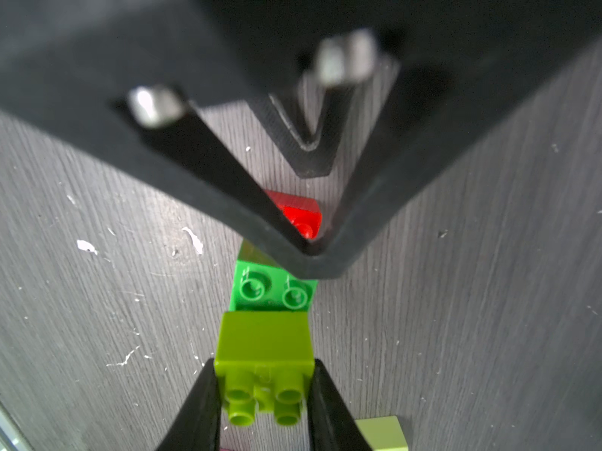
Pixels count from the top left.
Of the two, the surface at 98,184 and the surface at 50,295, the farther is the surface at 50,295.
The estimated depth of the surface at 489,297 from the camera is 6.0 in.
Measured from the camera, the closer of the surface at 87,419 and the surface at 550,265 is the surface at 550,265.
